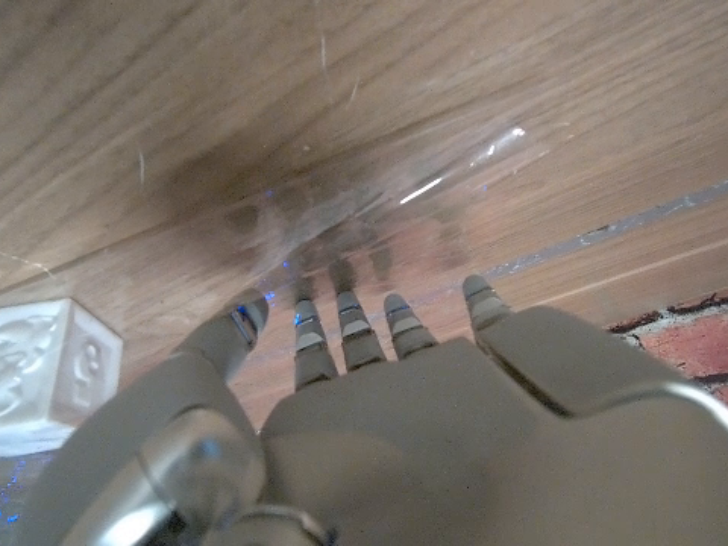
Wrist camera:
camera-to-point at x=25, y=111 distance:
3 inches
est. distance the point at x=176, y=332 to the point at x=294, y=313:
3 inches
est. distance the point at x=663, y=252 to the point at x=238, y=117:
13 inches
spatial distance the point at x=144, y=269 to the point at x=35, y=299:
2 inches
viewer distance to the point at x=663, y=252:
11 inches
